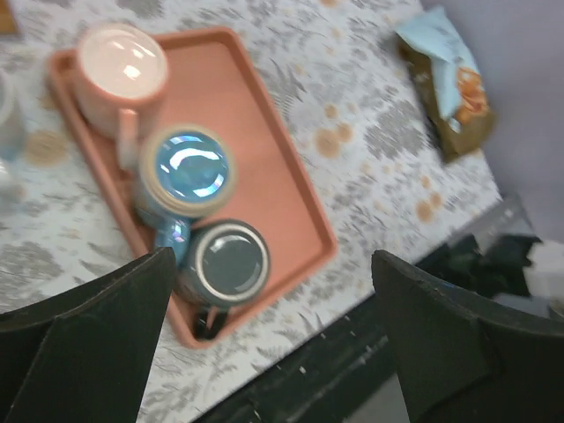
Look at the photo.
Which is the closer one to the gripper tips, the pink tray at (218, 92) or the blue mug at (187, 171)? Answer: blue mug
